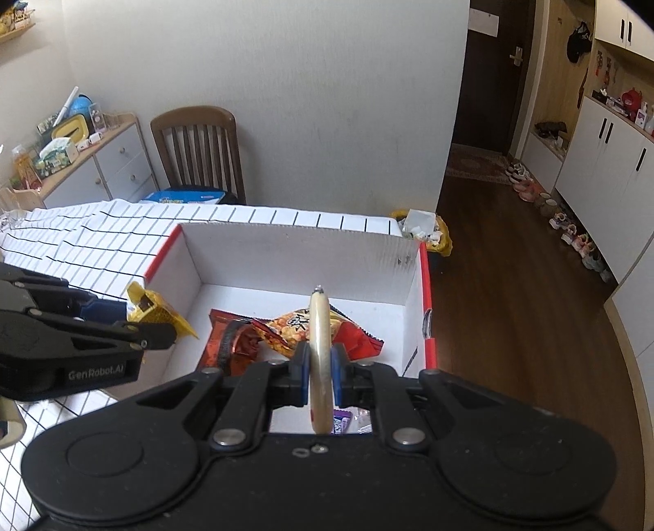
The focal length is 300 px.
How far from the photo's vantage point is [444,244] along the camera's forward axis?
3.654 feet

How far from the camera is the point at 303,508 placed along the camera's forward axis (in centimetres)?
3.8

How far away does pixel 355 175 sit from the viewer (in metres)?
1.170

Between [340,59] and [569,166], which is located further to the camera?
[569,166]

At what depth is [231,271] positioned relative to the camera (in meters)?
0.373

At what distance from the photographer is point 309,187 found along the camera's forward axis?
4.060 ft

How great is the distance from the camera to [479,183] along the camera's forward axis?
204.0 centimetres

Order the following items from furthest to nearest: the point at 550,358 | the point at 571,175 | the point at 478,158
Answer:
the point at 478,158 → the point at 571,175 → the point at 550,358

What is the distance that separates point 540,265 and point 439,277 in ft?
2.376

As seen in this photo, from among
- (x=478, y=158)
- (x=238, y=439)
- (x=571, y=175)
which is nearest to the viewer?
(x=238, y=439)

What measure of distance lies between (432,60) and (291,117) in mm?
550

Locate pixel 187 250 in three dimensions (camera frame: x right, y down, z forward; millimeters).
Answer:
(-166, -35, 351)

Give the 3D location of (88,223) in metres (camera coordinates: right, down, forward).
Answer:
(-0.503, -0.121, 0.508)

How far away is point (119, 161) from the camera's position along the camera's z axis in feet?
3.152

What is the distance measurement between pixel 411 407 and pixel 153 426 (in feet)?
0.202

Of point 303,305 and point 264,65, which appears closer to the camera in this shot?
point 303,305

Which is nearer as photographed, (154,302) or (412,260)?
(154,302)

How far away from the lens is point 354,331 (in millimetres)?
288

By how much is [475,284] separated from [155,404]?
1546 millimetres

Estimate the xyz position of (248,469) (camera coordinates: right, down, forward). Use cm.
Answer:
(-1.3, 3.5, 4.7)

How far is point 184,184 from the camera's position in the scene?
121.8 cm

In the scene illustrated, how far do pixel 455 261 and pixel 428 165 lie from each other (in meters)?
0.606

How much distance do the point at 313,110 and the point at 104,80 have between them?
3.127ft
